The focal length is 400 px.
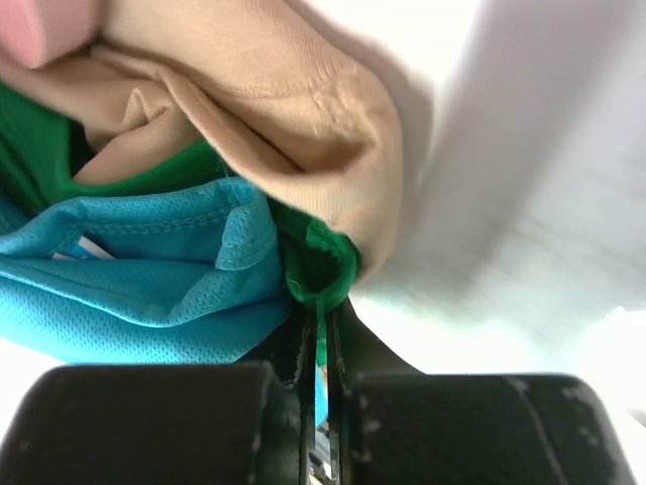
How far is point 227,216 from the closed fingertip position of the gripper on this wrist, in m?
0.055

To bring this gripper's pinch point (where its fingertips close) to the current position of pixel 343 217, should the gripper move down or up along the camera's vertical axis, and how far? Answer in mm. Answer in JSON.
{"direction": "up", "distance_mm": 25}

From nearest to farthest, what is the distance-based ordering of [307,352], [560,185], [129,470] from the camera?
1. [129,470]
2. [560,185]
3. [307,352]

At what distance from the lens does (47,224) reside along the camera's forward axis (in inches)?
4.24

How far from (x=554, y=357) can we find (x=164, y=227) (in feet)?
0.350

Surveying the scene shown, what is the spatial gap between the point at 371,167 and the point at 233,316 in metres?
0.058

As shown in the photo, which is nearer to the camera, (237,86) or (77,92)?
(237,86)

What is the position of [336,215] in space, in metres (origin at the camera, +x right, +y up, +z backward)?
(0.002, 0.006, -0.091)

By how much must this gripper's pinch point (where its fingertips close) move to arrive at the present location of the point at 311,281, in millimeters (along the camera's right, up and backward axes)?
(-3, 8, 36)

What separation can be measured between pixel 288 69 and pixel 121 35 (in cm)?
5.1

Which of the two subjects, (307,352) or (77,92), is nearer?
(307,352)

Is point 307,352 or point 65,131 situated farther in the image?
point 65,131

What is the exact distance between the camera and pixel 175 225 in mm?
111

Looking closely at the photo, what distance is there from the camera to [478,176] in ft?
0.236

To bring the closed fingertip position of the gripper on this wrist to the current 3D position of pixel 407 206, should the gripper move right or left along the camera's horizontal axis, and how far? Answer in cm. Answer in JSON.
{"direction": "right", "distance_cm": 2.0}

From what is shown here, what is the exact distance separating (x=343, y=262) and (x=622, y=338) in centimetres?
6.2

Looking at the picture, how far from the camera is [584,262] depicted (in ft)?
0.227

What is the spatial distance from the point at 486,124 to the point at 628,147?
0.020m

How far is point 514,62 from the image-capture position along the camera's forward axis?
0.054m

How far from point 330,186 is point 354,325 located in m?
0.037

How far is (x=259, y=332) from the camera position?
0.111 meters

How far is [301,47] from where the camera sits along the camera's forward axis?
7.4cm

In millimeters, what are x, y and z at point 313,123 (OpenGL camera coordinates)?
(-3, 25, -83)

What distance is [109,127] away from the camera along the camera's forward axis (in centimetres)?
11.0

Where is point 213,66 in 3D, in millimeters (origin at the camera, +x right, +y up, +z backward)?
(-26, 39, -87)

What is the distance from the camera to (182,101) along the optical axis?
0.093m

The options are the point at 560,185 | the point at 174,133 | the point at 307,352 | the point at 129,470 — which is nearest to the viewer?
the point at 129,470
